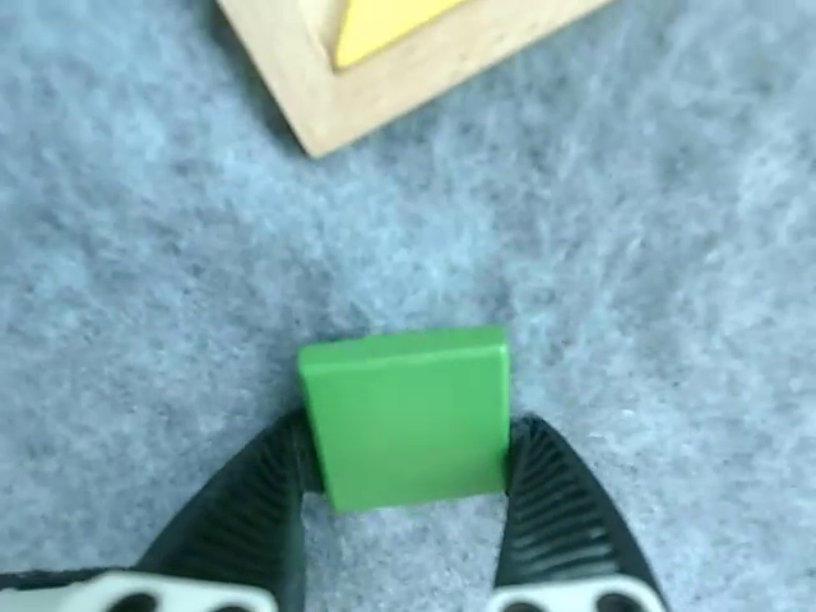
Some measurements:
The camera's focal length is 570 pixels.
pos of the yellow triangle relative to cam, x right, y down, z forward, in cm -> -0.7, -4.3, 8.8
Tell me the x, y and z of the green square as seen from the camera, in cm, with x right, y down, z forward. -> -0.2, 1.8, 10.3
